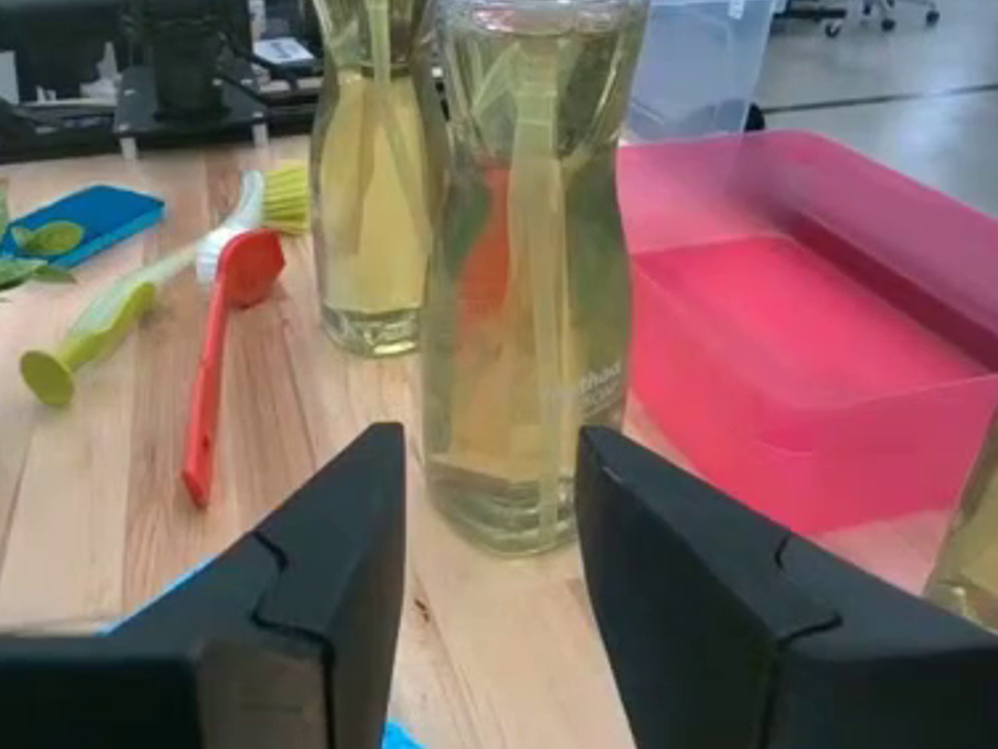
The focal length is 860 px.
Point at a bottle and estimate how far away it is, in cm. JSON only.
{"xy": [542, 11], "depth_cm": 23.3}
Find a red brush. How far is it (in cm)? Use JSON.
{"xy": [253, 256], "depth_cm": 49.1}
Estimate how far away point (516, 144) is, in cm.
25.7
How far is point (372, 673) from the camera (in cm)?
7.8
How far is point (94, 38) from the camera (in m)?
1.008
